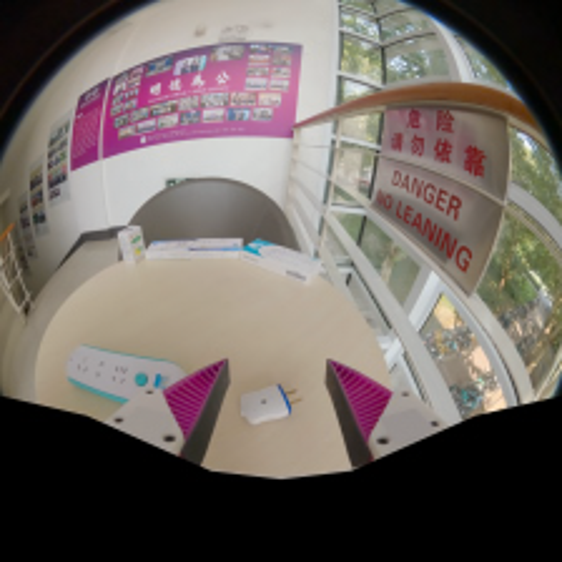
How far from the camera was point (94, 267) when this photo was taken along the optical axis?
164.4 centimetres

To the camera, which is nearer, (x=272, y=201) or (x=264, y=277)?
(x=264, y=277)

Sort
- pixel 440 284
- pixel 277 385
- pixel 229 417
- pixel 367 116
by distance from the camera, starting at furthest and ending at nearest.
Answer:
pixel 367 116, pixel 440 284, pixel 277 385, pixel 229 417

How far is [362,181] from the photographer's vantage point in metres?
2.196

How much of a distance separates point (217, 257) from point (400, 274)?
192.5 cm

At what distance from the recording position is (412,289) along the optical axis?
132.1cm

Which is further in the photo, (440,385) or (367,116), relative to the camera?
(367,116)

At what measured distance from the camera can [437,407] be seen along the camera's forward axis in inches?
9.99

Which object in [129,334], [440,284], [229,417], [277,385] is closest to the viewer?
[229,417]

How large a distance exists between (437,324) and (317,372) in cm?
160.2

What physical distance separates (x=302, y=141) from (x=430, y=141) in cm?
189.8

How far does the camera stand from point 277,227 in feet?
3.220

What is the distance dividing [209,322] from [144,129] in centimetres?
242.5

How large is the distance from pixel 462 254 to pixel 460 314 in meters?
1.179

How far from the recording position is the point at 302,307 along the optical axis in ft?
1.143

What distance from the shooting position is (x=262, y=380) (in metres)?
0.238

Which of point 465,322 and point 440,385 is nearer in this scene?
point 440,385

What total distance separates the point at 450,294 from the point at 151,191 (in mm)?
2902

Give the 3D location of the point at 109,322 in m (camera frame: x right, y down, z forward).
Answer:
(-0.277, 0.068, 0.265)

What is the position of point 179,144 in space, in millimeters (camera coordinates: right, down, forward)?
(-1027, -1368, 1714)

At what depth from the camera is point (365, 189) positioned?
2252 mm

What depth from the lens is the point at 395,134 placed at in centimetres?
38.8

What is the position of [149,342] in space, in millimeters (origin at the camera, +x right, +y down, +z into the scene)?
(-183, 86, 255)
